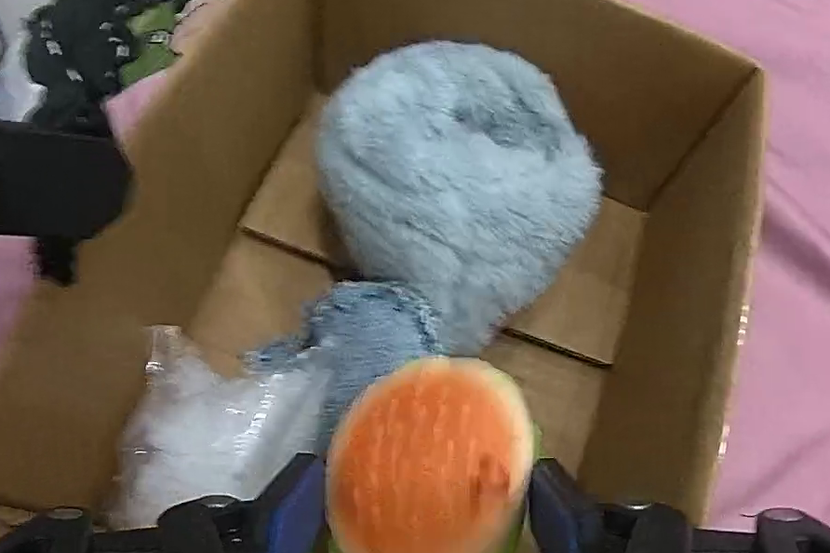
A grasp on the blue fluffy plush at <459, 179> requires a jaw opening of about 8.3 centimeters.
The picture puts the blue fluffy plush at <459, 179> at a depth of 18.6 centimeters.
